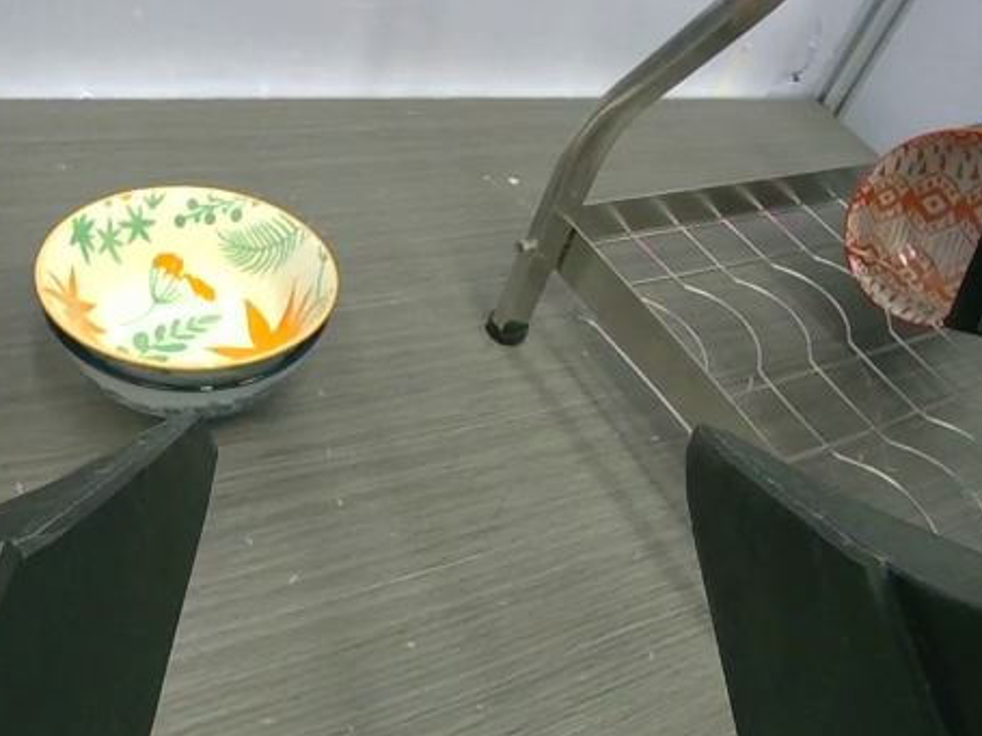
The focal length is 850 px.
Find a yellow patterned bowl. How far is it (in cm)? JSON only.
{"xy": [188, 283], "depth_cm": 40.4}
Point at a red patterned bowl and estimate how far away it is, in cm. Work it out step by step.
Location: (922, 203)
Edges: (880, 306), (952, 130)
Span in the image = √((952 - 880)² + (306 - 130)²) = 190 px
Real span ≈ 11.1 cm
Distance from the camera = focal length · real span / span in the image = 850 · 11.1 / 190 = 49.7 cm
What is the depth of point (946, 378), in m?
0.544
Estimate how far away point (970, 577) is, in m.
0.082
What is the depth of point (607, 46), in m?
0.710
